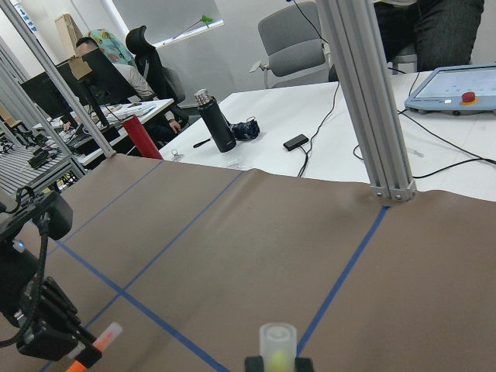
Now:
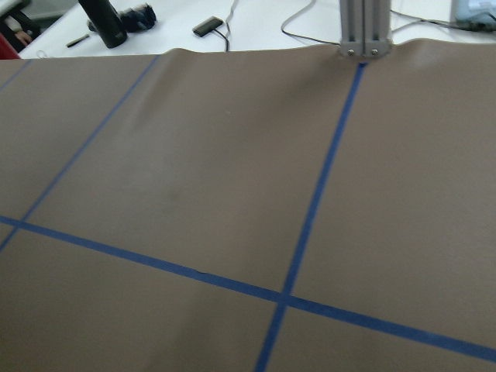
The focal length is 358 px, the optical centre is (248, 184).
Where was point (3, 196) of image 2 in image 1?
[117, 268]
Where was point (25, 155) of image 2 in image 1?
[139, 239]
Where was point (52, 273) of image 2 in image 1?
[129, 334]
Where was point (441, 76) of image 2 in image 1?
[448, 228]
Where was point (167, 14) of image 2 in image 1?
[270, 125]
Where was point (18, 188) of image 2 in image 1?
[127, 264]
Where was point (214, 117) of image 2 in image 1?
[264, 233]
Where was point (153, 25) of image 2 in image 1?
[257, 135]
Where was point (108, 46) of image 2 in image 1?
[221, 151]
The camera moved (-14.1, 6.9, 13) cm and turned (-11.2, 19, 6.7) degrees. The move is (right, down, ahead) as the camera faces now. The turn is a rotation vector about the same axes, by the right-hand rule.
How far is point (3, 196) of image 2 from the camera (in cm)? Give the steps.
Same point in image 1: (117, 268)
Lens distortion: small
With the camera's turn undone = (117, 268) rotated by (11.2, -19, -6.7) degrees = (-25, 230)
Parallax in y = 230 − 196 = 34 px
Pixels from centre = 230 − 184 = 46 px
Depth = (focal length × move down − pixels from centre × move ahead) / parallax = (358 × 6.9 − 46 × 13) / 34 = (2470.2 − 598) / 34 = 1872.2 / 34 = 55.1 cm
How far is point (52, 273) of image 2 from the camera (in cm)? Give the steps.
Same point in image 1: (129, 334)
Lens distortion: small
With the camera's turn undone = (129, 334) rotated by (11.2, -19, -6.7) degrees = (8, 296)
Parallax in x = 8 − 52 = -44 px
Pixels from centre = 8 − 248 = -240 px
Depth = (focal length × move right − pixels from centre × move ahead) / parallax = (358 × (-14.1) − (-240) × 13) / (-44) = (-5047.8 − (-3120)) / (-44) = -1927.8 / (-44) = 43.8 cm
